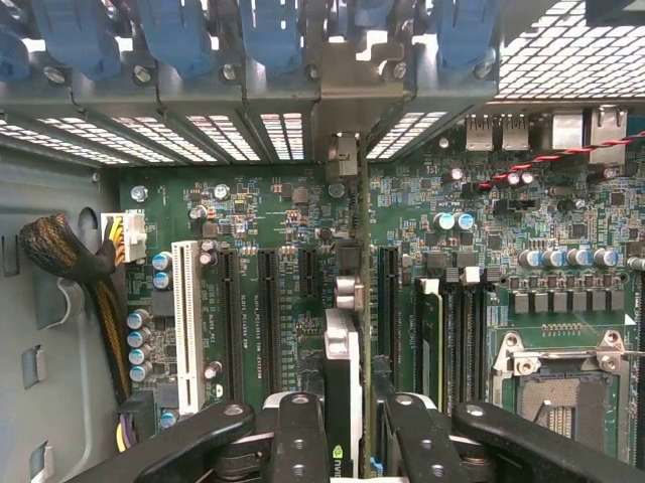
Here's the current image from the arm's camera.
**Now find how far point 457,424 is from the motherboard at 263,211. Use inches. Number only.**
5.5

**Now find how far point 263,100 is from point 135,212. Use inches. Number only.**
5.3

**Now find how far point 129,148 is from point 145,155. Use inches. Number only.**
0.6

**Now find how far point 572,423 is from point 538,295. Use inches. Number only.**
3.0

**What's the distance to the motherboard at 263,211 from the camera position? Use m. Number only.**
0.205

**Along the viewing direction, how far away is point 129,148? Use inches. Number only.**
6.0

